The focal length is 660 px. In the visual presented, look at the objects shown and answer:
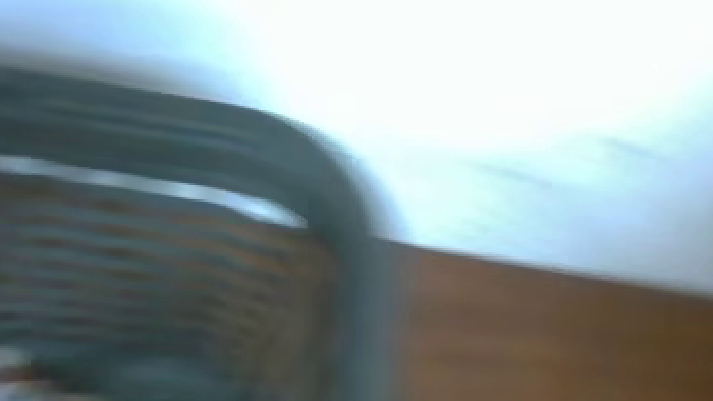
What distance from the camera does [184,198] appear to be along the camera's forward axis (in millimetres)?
342

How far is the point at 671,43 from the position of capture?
37.7 cm

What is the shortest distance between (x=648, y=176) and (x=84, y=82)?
37.6 centimetres

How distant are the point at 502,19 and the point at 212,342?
0.28 metres

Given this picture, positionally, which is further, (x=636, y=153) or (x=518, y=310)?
(x=518, y=310)

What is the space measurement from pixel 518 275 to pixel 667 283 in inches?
5.65

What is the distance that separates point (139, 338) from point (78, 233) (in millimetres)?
130

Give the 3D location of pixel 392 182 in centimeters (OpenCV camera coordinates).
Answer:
(2.9, -1.4, 52.1)

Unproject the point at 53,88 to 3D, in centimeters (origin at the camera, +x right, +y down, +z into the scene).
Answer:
(-12.7, -4.7, 29.6)

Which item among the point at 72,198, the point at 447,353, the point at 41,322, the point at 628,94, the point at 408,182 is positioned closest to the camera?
the point at 72,198

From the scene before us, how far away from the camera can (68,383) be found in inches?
18.07

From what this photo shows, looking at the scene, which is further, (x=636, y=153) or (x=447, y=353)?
(x=447, y=353)

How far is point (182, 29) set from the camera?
419 mm

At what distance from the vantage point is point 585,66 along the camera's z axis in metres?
0.40

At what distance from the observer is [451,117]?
0.45m

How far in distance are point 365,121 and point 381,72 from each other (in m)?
0.05

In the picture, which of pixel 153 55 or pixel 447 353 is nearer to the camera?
pixel 153 55

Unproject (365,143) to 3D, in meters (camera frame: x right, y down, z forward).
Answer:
(0.008, -0.040, 0.484)

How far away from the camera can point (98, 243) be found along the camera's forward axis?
1.257 ft

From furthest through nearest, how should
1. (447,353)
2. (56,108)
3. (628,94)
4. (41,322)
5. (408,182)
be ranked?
(447,353), (408,182), (41,322), (628,94), (56,108)

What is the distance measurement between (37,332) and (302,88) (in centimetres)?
24.2

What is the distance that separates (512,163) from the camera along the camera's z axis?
18.99 inches

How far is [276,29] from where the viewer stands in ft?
1.34
